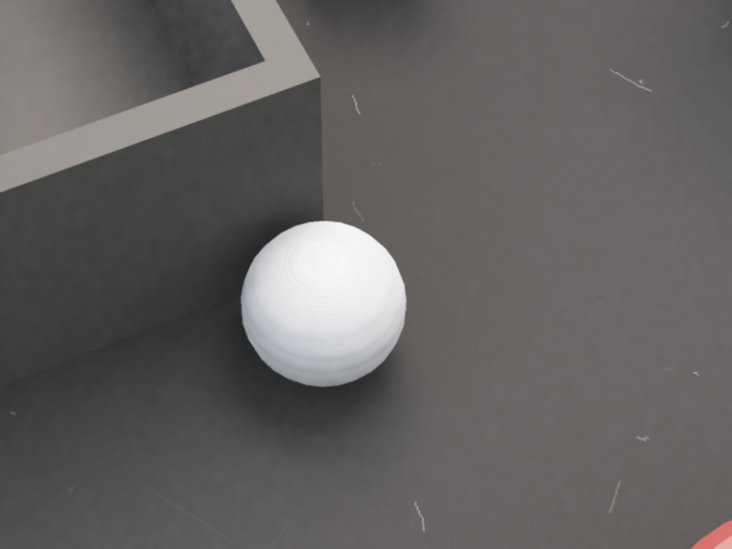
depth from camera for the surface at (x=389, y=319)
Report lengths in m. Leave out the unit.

0.411

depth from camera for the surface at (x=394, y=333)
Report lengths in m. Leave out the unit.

0.415

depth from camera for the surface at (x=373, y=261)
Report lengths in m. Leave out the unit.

0.410

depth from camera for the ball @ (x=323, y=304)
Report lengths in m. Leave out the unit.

0.402

